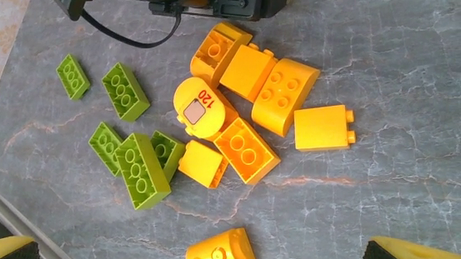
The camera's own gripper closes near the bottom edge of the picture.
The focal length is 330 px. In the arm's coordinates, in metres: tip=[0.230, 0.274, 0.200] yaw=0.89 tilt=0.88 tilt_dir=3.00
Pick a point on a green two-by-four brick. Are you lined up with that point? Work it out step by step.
Green two-by-four brick: at (72, 77)
Where the gripper would land if lowered straight down: (331, 230)
Offset right in the picture ≈ -0.306 m
Offset up in the picture ≈ 0.194 m
Picture right, in the arm's axes = (cos(yaw), sin(yaw)) = (cos(0.89), sin(0.89)) = (0.629, 0.777)
Picture up, in the arm's axes = (-sin(yaw), cos(yaw)) = (-0.777, 0.629)
Move = offset right × picture right + offset up × picture up = -0.306 × (0.629, 0.777) + 0.194 × (-0.777, 0.629) = (-0.343, -0.116) m
Target = tip + move = (0.230, 0.274) + (-0.343, -0.116) = (-0.113, 0.158) m
Distance to move = √((-0.343)² + (-0.116)²) = 0.362 m
Lined up (within 0.02 m)? 0.362 ≥ 0.02, so no
